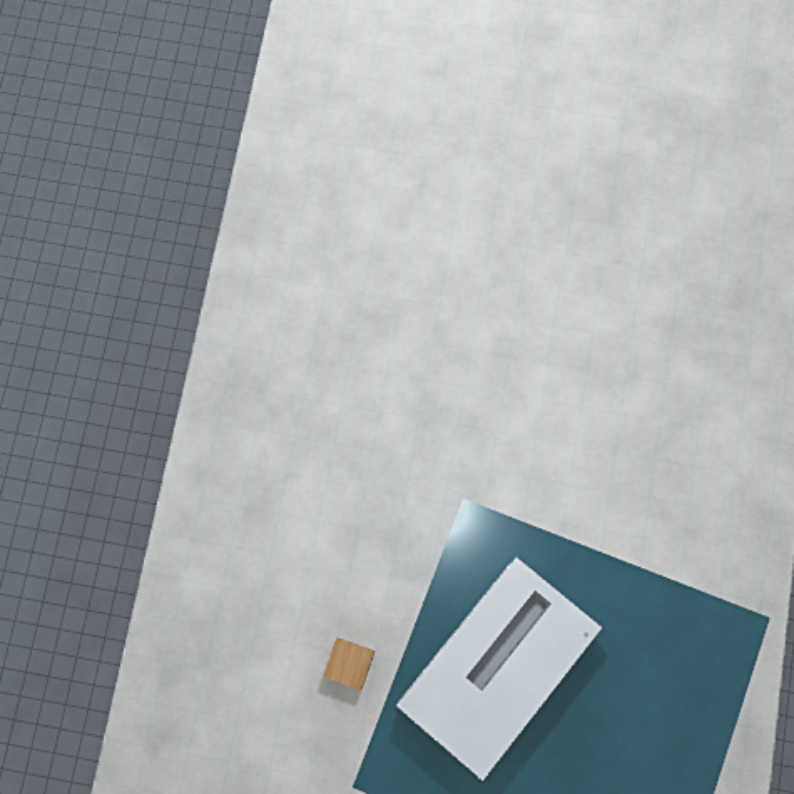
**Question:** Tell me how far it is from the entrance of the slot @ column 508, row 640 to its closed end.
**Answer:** About 38 mm.

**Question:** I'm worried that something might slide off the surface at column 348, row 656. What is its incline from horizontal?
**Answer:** About 0 deg.

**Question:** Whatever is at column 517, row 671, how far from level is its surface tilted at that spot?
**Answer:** About 0 deg.

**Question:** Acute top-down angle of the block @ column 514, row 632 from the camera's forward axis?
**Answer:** About 44 deg.

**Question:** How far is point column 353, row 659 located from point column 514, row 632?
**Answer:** About 152 mm.

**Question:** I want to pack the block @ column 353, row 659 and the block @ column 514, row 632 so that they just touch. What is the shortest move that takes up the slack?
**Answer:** About 36 mm.

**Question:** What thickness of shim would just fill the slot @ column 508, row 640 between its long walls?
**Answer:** About 19 mm.

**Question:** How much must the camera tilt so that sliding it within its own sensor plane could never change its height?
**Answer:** About 12 deg.

